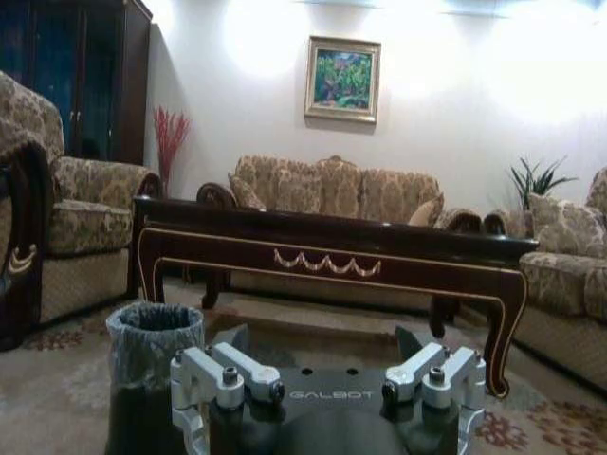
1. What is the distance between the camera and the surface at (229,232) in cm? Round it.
132
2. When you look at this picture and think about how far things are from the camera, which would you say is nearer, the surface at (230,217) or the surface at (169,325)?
surface at (169,325)
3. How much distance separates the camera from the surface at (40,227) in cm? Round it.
128
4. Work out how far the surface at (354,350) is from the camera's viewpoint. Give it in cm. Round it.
161
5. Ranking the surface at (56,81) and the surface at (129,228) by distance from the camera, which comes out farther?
surface at (56,81)
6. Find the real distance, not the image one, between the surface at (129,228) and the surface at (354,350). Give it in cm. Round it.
140
